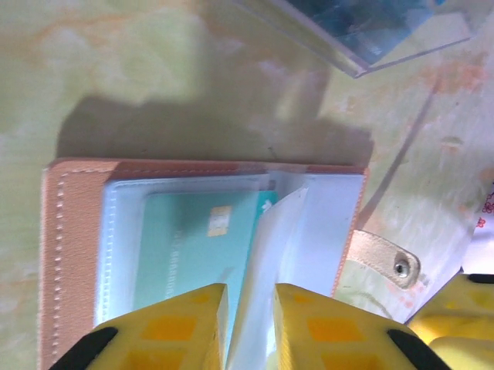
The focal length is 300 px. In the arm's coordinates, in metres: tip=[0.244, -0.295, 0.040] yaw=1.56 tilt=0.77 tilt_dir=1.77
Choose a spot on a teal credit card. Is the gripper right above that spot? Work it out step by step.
Teal credit card: at (193, 255)
Spot straight below the gripper: (203, 246)
Gap right in the picture ≈ -0.004 m
Gap up in the picture ≈ -0.002 m
Picture right, in the arm's axes = (cos(yaw), sin(yaw)) = (cos(1.56), sin(1.56)) = (0.011, 1.000)
Picture up, in the arm's axes = (-sin(yaw), cos(yaw)) = (-1.000, 0.011)
Move = gap right × picture right + gap up × picture up = -0.004 × (0.011, 1.000) + (-0.002) × (-1.000, 0.011) = (0.002, -0.004) m
Goal = tip + move = (0.244, -0.295) + (0.002, -0.004) = (0.246, -0.299) m
Distance to move = √(0.002² + (-0.004)²) = 0.004 m
Lined up (within 0.02 m)? 0.004 < 0.02, so yes
